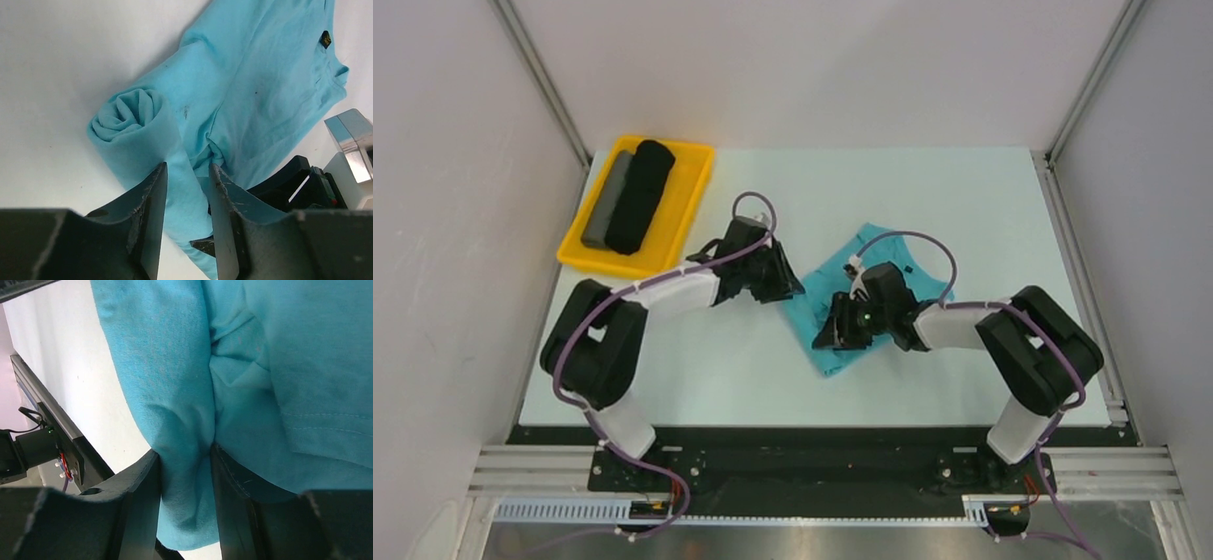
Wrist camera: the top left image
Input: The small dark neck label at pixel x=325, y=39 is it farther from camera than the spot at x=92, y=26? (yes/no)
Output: yes
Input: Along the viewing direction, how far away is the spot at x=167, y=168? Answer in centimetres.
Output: Close to 16.4 cm.
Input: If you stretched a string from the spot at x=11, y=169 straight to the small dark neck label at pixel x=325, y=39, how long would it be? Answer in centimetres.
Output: My estimate is 34.0 cm.
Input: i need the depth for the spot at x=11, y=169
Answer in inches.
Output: 5.4 in.
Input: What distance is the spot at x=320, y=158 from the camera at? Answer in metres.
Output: Looks like 0.407 m.
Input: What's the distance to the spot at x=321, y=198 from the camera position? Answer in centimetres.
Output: I'd estimate 18.5 cm.
